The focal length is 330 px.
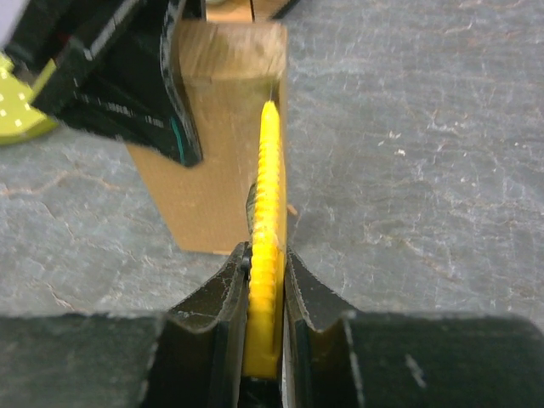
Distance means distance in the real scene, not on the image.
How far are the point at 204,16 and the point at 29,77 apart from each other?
94 millimetres

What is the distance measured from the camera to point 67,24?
0.432 ft

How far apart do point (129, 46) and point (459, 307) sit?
0.946 ft

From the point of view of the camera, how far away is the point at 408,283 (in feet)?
0.915

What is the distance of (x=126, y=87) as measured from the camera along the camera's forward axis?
15.3cm

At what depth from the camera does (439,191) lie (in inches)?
12.62

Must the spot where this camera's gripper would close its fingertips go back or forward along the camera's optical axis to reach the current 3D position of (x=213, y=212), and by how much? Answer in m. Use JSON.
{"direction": "forward", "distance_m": 0.099}

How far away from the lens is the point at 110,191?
355 millimetres

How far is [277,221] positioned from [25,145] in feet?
1.407

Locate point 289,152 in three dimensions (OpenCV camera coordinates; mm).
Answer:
(20, -56, 360)

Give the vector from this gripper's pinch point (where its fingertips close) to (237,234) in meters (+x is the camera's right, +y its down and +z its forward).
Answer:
(-0.025, 0.003, 0.120)

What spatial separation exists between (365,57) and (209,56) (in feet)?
1.084

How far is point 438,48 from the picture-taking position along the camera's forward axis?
16.73 inches

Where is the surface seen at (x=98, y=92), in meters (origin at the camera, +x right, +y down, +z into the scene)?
(-0.081, -0.053, 0.154)

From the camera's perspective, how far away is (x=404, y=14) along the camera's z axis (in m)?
0.469

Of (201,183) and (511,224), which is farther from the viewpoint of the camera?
(511,224)

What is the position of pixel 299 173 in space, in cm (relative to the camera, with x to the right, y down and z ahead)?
(3.0, -3.2, 34.5)

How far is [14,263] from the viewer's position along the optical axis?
0.321 m

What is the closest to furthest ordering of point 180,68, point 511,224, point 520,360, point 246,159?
point 520,360
point 180,68
point 246,159
point 511,224

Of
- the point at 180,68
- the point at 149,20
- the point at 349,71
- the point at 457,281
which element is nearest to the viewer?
the point at 149,20

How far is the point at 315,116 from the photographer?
15.10 inches

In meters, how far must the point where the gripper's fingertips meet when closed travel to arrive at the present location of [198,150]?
0.077

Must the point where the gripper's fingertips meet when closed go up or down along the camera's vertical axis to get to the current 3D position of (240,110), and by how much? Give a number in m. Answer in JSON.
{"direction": "up", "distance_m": 0.069}

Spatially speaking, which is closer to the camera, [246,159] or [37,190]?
[246,159]

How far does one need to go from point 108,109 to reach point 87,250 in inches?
8.20

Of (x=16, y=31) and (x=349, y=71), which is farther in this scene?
(x=349, y=71)

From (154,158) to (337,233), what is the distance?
177 mm
